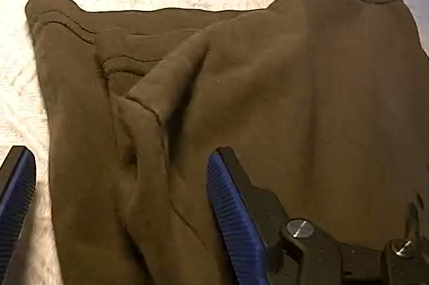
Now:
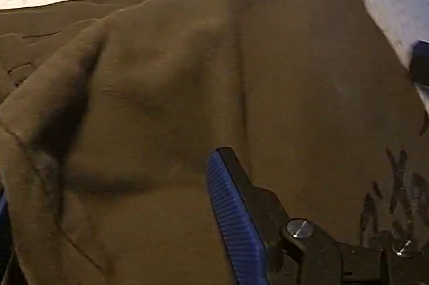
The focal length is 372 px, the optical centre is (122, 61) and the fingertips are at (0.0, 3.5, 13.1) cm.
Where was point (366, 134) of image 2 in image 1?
[417, 151]
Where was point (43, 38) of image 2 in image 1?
[148, 37]
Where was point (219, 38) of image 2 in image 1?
[297, 55]
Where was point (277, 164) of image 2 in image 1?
[336, 175]
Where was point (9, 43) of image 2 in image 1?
[121, 39]
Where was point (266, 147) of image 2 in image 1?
[328, 158]
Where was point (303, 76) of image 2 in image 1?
[364, 97]
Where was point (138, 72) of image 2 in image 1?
[230, 77]
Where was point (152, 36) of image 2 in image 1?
[243, 47]
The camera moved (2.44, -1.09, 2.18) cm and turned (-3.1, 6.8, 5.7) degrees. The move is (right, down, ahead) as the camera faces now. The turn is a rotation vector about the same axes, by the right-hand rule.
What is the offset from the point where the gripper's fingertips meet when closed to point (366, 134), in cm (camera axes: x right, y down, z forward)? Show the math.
Same point in image 1: (417, 151)
Lens distortion: too large to triangulate
Depth ≈ 15.4 cm
Right of the camera ≈ 12.2 cm
Down from the camera ≈ 3.6 cm
Offset = (right, down, depth) - fingertips = (12.2, 3.6, 15.4) - (0.0, 3.5, 13.1) = (12.2, 0.1, 2.3) cm
Would the fingertips close on that exact spot? no
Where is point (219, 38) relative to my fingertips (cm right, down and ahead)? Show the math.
Same point in image 1: (297, 55)
Lens distortion: too large to triangulate
Depth ≈ 15.0 cm
Right of the camera = (x - centre x) · depth / focal length = (219 - 122) · 15.0 / 372 = 3.9 cm
Down from the camera = (y - centre y) · depth / focal length = (38 - 61) · 15.0 / 372 = -0.9 cm
Offset = (right, down, depth) - fingertips = (3.9, -0.9, 15.0) - (0.0, 3.5, 13.1) = (3.9, -4.4, 1.9) cm
Would the fingertips close on that exact spot? no
